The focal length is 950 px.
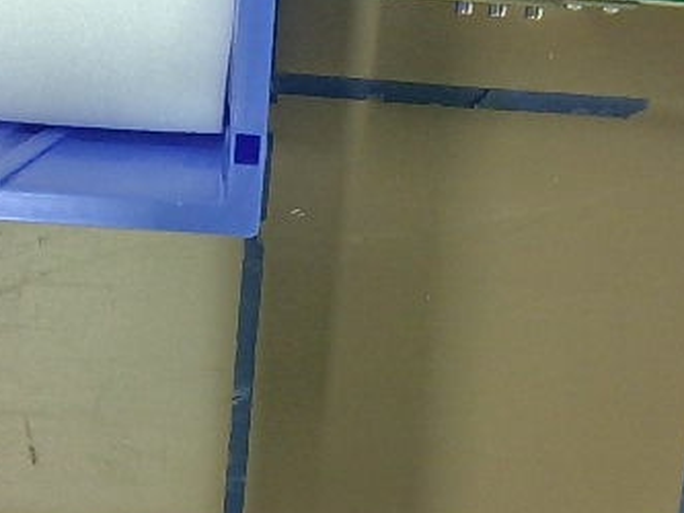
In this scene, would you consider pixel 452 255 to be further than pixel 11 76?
Yes

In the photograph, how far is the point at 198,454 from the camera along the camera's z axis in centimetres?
48.4

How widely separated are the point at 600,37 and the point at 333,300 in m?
0.179

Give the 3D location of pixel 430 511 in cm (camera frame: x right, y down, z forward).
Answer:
(4.5, 13.3, 50.4)

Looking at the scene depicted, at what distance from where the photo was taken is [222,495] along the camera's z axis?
0.491 m

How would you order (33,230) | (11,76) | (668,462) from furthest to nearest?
(668,462), (33,230), (11,76)

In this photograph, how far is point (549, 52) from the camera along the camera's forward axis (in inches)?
17.73

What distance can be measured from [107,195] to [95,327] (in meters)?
0.161

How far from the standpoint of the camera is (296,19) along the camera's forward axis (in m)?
0.435

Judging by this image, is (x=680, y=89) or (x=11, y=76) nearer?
(x=11, y=76)

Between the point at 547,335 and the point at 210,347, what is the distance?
0.169m

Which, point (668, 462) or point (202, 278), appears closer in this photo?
point (202, 278)

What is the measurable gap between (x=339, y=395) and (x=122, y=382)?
0.358ft

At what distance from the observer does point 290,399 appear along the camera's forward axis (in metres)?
0.482

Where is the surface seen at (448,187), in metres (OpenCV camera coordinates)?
(0.051, -0.033, 0.462)

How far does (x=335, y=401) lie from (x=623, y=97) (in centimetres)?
20.5

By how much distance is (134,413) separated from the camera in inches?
18.73

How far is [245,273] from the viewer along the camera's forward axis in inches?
18.24

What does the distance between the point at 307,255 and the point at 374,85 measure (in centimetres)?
8.9

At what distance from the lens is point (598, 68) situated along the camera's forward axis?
0.455 metres

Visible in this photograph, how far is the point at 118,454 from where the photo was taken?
0.480m

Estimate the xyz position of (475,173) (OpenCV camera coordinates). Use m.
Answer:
(0.064, -0.040, 0.462)

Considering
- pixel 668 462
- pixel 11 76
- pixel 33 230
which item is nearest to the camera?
pixel 11 76
